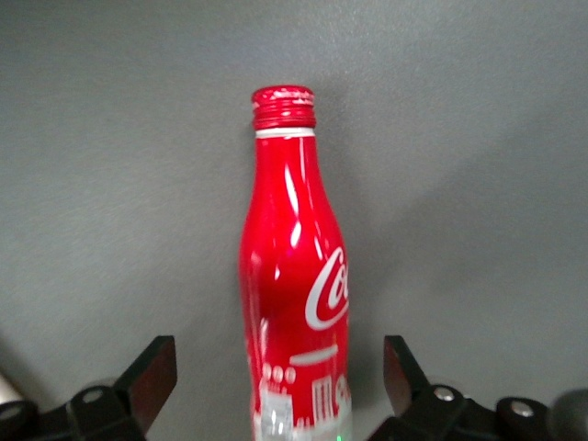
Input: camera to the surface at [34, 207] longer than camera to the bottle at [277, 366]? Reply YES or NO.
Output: YES
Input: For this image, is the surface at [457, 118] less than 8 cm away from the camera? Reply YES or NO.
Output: NO
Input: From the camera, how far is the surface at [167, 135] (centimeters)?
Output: about 18.5 cm
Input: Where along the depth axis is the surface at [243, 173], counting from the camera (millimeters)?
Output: about 188 mm
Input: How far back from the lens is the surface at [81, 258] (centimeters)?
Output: about 19.3 cm
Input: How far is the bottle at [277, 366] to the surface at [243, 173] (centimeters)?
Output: about 9.7 cm
